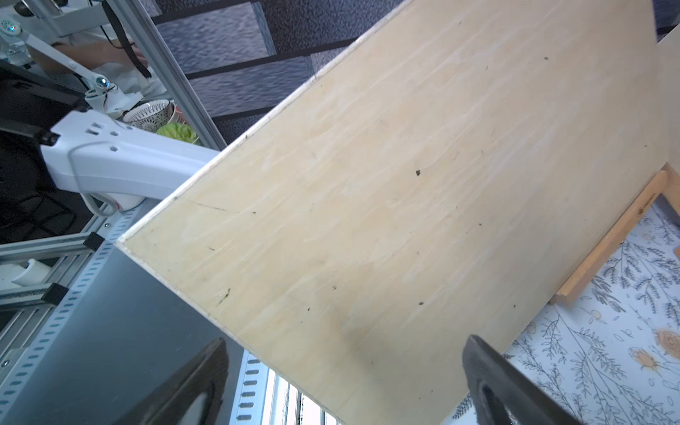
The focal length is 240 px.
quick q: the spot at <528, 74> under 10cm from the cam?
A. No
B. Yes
A
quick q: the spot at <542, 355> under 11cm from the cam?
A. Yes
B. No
B
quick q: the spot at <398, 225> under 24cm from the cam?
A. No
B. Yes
B
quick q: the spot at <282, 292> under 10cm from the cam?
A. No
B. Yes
A
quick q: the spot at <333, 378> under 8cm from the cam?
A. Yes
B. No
B
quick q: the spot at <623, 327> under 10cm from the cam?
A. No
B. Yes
A
